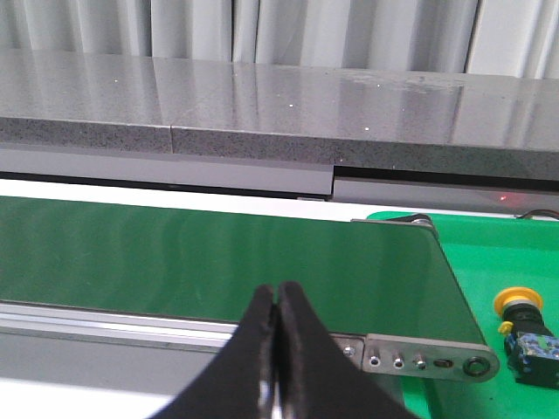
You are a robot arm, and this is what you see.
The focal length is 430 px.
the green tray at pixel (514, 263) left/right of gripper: right
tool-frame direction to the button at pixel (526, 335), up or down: down
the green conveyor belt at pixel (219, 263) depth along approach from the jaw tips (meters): 0.185
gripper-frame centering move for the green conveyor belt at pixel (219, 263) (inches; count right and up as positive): -1.8, -3.4
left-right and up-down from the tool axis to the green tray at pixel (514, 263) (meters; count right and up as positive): 0.238, -0.141
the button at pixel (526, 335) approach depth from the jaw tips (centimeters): 15.6
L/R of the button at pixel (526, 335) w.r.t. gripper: right
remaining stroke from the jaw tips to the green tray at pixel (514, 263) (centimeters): 28.3
